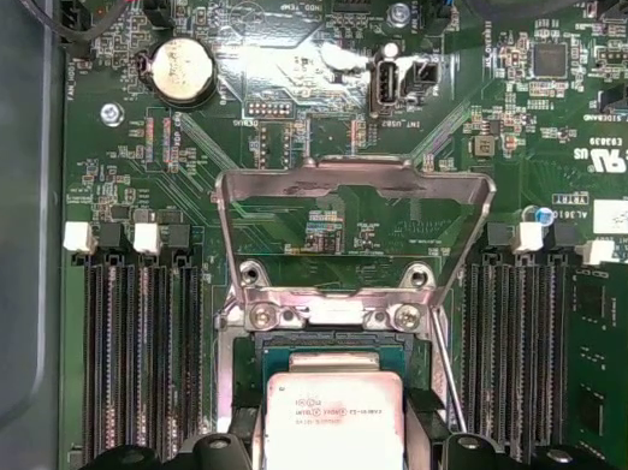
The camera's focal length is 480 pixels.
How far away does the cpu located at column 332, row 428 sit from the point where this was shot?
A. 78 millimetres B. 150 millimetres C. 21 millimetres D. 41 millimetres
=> B
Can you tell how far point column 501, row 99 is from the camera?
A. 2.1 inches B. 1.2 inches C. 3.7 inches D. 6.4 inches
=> D
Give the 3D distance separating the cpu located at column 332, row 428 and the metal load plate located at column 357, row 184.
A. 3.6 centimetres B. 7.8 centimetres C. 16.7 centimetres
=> B
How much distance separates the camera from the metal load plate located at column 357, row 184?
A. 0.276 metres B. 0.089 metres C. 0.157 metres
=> C
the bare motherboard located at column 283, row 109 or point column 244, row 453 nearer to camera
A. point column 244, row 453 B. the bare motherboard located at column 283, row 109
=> A
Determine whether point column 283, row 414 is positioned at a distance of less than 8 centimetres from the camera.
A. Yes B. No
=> B
